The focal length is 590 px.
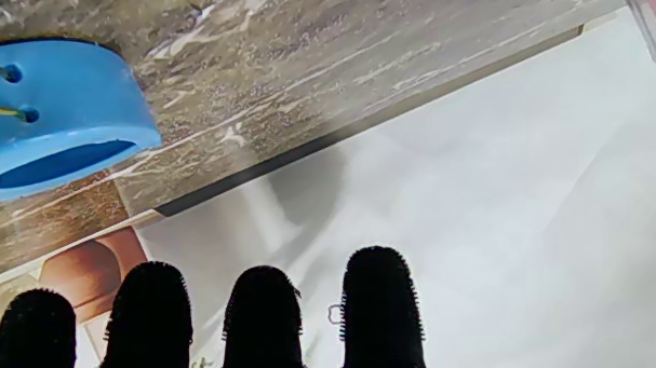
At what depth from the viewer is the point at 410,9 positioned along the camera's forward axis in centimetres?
28.3

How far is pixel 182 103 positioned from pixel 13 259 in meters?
0.273

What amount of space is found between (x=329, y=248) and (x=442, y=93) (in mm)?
198

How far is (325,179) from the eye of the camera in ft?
2.018

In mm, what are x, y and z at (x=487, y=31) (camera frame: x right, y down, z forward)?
(104, -99, 414)

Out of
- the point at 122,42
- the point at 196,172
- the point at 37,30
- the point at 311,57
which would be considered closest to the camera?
the point at 37,30

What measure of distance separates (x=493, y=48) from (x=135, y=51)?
0.360m

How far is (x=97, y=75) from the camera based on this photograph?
0.162 m

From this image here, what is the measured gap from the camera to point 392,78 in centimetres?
42.5

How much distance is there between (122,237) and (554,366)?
0.459 m

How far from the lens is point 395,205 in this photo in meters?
0.622

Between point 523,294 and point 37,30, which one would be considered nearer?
point 37,30

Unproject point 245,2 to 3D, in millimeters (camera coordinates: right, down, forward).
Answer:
(-27, -58, 193)

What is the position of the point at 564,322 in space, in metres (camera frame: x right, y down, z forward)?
(0.241, 0.143, 0.625)

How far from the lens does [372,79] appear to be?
39.2cm

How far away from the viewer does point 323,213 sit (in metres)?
0.610

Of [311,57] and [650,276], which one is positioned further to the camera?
[650,276]

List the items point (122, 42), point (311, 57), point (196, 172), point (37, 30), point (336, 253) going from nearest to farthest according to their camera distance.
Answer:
point (37, 30)
point (122, 42)
point (311, 57)
point (196, 172)
point (336, 253)

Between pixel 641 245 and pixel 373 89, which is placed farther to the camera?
pixel 641 245

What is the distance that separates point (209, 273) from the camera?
58.3 centimetres

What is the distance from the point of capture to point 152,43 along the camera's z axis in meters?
0.188

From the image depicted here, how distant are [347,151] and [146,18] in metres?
0.457

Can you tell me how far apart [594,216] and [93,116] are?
601mm
